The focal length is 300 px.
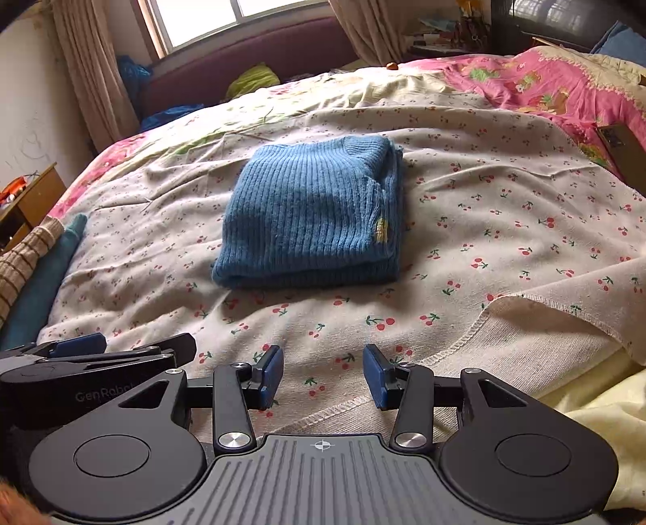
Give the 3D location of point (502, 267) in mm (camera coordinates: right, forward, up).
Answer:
(132, 195, 9)

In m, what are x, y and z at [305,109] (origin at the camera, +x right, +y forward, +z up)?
(-0.042, 0.592, 0.376)

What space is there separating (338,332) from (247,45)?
7.259 feet

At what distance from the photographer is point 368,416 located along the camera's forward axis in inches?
5.92

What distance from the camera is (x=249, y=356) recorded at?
0.643 ft

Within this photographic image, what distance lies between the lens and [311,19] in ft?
4.960

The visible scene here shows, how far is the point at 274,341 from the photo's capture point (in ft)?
0.658

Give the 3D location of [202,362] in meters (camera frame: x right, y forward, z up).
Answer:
(-0.085, 0.193, -0.058)

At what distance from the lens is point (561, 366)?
4.68 inches

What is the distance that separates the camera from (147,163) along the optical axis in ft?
2.130

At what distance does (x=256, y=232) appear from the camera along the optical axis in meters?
0.260

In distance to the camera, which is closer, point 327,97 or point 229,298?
point 229,298

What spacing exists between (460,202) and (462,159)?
0.078m

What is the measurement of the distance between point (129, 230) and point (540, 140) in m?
0.673

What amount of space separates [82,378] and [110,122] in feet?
8.211

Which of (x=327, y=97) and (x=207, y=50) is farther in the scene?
(x=207, y=50)

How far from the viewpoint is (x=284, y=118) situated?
22.62 inches

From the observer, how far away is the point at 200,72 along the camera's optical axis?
1656 mm

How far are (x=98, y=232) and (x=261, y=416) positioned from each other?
47.7 cm

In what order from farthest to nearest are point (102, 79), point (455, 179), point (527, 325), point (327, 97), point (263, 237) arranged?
1. point (102, 79)
2. point (327, 97)
3. point (455, 179)
4. point (263, 237)
5. point (527, 325)

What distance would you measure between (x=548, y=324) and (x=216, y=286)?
0.278 metres

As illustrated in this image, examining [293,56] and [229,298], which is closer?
[229,298]

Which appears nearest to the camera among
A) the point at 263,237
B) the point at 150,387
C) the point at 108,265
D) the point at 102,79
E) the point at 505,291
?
the point at 150,387
